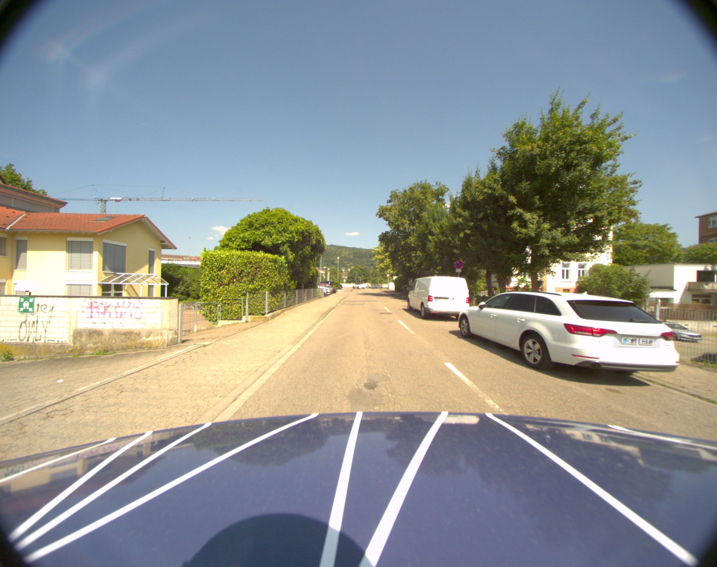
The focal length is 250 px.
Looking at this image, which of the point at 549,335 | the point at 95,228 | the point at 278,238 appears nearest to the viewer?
the point at 549,335

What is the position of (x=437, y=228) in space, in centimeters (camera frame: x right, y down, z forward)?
(697, -522, 2266)

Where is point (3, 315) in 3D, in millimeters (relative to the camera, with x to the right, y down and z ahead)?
(-8480, 684, 5988)

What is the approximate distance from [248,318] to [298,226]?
5.46 meters

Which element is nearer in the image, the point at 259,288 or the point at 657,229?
the point at 259,288

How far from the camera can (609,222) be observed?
8.81 meters

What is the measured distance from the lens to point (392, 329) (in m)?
10.5

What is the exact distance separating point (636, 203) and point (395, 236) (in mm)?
23395

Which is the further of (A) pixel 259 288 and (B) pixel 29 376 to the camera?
(A) pixel 259 288

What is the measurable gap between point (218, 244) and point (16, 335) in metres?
7.73

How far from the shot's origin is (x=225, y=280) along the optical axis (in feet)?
33.0

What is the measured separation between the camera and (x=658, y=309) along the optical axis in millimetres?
26766

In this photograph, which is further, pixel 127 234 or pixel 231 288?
pixel 127 234

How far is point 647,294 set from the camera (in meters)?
26.9

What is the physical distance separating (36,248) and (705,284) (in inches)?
2654

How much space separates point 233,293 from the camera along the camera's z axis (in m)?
10.1

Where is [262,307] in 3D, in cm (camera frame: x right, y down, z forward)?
(-394, 85, 1023)

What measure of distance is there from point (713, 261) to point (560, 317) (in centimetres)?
5530

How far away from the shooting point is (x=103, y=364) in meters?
5.70

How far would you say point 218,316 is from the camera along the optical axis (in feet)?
33.5

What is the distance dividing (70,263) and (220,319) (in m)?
18.1

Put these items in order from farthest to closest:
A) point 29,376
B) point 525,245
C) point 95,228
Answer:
point 95,228 > point 525,245 > point 29,376

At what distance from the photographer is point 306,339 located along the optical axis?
306 inches
